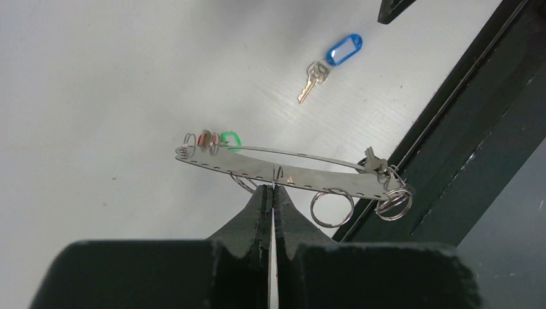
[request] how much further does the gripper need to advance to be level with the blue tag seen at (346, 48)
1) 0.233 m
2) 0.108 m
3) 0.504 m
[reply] 1
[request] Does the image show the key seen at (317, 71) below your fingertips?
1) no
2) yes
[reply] 1
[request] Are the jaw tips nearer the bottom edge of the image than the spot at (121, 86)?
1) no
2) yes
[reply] 2
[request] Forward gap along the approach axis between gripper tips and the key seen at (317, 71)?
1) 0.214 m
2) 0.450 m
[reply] 1
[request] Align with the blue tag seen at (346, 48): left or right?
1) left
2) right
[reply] 2
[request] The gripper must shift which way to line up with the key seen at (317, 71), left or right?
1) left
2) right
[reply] 2
